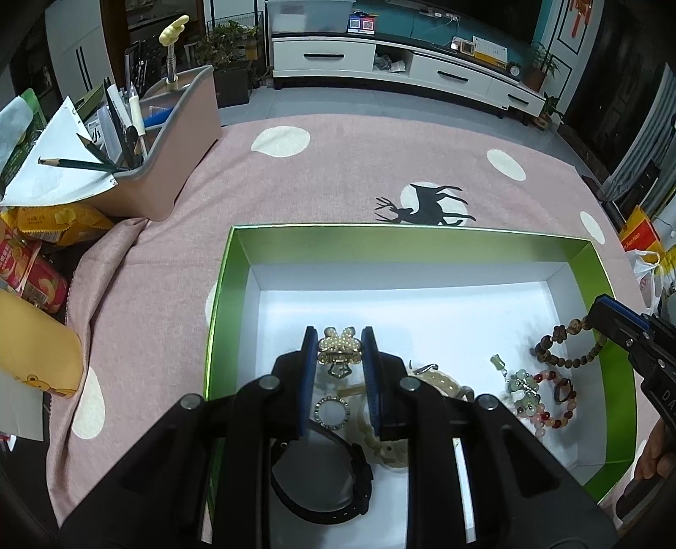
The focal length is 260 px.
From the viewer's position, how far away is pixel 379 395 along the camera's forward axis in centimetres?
7.5

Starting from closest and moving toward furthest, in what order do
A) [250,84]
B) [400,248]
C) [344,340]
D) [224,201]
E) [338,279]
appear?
[344,340] → [400,248] → [338,279] → [224,201] → [250,84]

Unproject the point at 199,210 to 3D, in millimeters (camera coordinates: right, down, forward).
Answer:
(-133, -55, 220)

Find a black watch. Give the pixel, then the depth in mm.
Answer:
[320,477], 118 mm

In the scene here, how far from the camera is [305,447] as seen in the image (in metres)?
0.127

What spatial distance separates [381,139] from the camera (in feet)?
0.972

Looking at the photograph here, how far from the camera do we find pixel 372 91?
1386 millimetres

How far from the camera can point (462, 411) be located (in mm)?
68

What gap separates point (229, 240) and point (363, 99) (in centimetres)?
155.5

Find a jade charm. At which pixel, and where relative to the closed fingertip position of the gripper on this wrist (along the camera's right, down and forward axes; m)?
(521, 379), offset (0.135, 0.047, 0.011)

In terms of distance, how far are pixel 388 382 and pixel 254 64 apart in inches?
71.80

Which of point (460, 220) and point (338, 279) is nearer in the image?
point (338, 279)

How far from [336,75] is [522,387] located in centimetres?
168.5

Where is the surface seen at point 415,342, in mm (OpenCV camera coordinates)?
(54, 51, 169)

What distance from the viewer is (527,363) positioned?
16.1 cm

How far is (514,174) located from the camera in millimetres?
299

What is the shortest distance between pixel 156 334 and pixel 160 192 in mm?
131

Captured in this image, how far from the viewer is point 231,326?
11.6cm

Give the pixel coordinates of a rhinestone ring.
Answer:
(333,412)

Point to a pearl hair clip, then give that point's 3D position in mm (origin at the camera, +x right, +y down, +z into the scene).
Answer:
(340,353), at (1, 41, 121)

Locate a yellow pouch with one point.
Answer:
(38,346)

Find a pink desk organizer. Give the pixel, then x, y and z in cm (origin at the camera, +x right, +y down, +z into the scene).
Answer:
(178, 139), at (-15.9, -12.8, 20.0)

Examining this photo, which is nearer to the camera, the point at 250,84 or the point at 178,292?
the point at 178,292
